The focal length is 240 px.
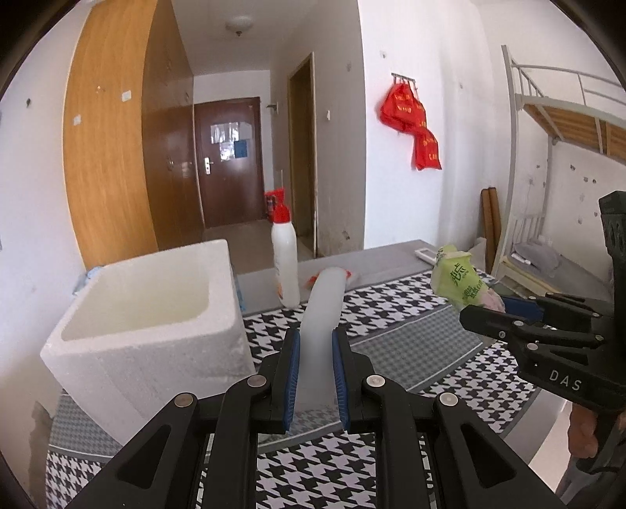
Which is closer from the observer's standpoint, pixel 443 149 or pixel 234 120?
pixel 443 149

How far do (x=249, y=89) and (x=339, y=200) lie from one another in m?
2.79

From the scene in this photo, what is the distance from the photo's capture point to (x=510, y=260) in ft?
3.84

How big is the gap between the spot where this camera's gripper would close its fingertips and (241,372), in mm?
64

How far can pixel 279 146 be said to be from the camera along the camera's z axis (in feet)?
9.74

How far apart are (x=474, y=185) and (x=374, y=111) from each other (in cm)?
122.6

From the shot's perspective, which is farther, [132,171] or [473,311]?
[132,171]

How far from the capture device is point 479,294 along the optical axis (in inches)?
5.50

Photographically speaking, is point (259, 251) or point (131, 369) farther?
point (259, 251)

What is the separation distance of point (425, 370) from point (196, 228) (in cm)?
300.1

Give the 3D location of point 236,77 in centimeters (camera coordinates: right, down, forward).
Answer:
(-119.5, -299.6, 265.1)

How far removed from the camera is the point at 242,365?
0.491ft

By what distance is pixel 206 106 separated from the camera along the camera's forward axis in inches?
106.70

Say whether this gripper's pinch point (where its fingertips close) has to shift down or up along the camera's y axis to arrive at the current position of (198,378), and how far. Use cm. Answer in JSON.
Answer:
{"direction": "down", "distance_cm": 3.6}

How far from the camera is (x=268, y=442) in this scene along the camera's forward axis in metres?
0.20

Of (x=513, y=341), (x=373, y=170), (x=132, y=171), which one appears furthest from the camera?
(x=373, y=170)

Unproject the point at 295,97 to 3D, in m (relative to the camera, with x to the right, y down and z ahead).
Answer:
(-0.212, -1.976, 2.192)

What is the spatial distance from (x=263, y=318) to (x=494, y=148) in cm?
255.9

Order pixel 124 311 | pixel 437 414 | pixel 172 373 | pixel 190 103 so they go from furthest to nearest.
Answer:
1. pixel 190 103
2. pixel 124 311
3. pixel 172 373
4. pixel 437 414

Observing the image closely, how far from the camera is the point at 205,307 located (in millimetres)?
276

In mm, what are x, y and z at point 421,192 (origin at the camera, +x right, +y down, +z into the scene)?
(760, -569, 1530)

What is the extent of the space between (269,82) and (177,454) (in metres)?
4.18

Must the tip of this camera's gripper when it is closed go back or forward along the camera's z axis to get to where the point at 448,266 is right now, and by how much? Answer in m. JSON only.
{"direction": "forward", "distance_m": 0.028}

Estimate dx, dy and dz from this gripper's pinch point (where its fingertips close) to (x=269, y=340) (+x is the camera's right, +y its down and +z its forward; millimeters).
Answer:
(-67, 67, 214)

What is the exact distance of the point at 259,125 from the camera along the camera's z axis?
3.14m

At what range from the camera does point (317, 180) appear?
6.693 ft

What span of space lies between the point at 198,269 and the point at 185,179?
8.299ft
